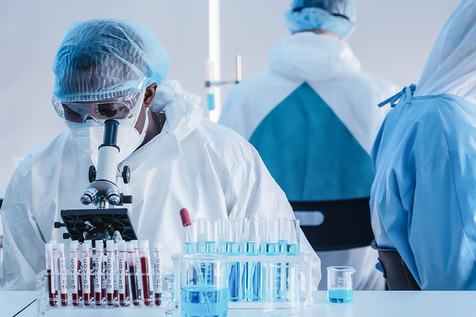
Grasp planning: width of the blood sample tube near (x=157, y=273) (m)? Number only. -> 0.01
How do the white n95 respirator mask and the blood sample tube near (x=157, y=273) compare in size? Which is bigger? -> white n95 respirator mask
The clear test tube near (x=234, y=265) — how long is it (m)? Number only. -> 0.14
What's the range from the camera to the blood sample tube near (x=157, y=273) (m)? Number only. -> 1.29
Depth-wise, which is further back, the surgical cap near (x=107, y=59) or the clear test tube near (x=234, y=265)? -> surgical cap
